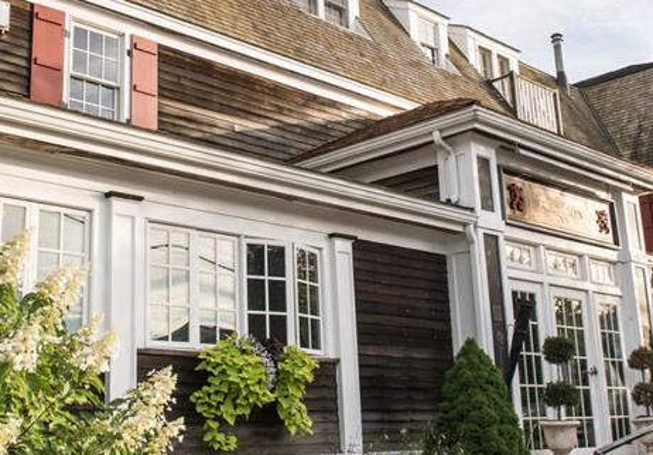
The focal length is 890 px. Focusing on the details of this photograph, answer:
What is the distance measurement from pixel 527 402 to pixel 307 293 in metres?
4.10

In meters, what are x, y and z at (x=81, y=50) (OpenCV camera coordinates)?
(-3.12, -2.26, 11.08)

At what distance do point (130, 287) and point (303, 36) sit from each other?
770 centimetres

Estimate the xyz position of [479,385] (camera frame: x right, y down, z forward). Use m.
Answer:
(1.66, 1.71, 9.98)

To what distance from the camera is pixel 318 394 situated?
9557 millimetres

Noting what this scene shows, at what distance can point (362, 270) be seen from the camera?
34.1ft

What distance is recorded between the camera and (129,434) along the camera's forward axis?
4050mm

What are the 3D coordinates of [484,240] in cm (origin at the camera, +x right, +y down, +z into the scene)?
(200, 17, 1165)

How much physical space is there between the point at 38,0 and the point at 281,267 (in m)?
4.56

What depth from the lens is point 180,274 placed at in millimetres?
8607

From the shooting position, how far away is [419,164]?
12.4m

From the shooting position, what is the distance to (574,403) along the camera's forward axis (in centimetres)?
1199

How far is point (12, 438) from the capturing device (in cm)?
357

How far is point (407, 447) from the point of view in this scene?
9.99 metres

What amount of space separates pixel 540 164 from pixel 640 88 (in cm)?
1371

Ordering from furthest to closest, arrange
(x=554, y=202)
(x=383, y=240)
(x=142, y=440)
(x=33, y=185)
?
(x=554, y=202) → (x=383, y=240) → (x=33, y=185) → (x=142, y=440)

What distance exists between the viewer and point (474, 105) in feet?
38.0

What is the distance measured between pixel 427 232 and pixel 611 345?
4.41 meters

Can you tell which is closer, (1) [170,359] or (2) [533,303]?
(1) [170,359]

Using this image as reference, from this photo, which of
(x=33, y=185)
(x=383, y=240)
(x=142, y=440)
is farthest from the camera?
(x=383, y=240)

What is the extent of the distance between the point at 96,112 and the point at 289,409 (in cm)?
454

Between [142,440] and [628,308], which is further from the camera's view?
[628,308]

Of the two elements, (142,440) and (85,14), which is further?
(85,14)
